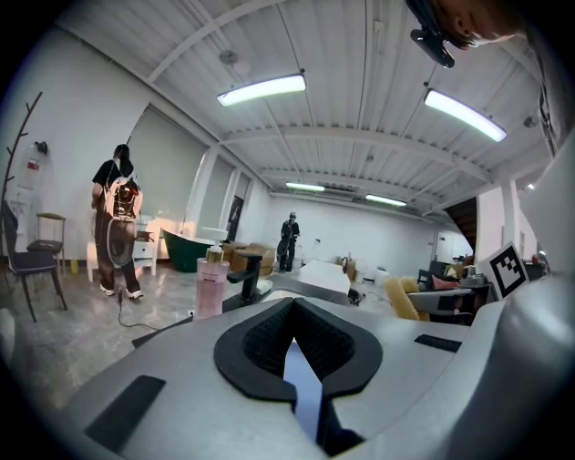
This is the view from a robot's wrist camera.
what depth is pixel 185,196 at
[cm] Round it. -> approx. 239 centimeters
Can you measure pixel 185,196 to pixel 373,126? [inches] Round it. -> approx. 141 inches
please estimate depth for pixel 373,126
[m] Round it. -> approx. 1.61 meters
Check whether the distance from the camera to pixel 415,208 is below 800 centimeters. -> yes
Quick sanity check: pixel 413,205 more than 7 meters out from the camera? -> no
